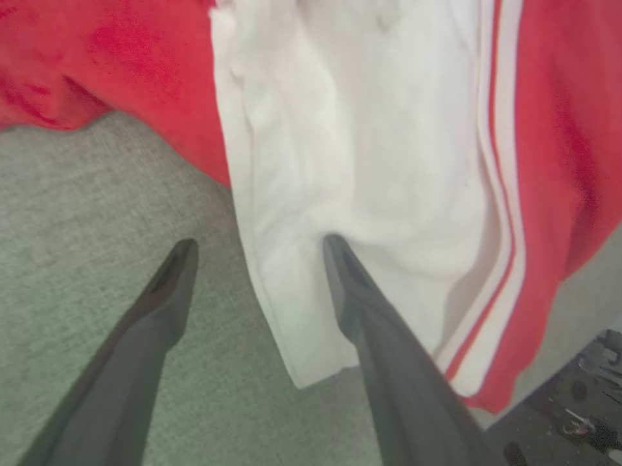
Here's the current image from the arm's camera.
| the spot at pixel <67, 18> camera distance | 3.5 in. |
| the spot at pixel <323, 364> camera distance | 4.6 in. |
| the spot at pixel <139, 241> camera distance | 4.0 in. |
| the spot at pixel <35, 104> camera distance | 3.4 in. |
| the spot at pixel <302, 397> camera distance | 4.7 in. |
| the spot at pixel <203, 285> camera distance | 4.3 in. |
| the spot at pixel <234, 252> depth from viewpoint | 4.4 in. |
